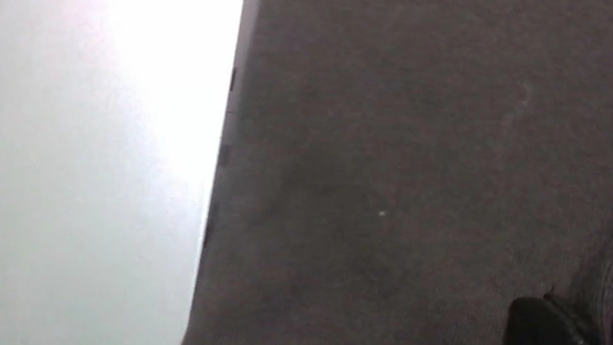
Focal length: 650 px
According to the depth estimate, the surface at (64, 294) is 15 centimeters from the camera.
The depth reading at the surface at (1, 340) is 15 centimeters.
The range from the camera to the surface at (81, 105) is 15 centimeters.
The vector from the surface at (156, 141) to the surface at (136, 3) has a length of 3 centimeters.
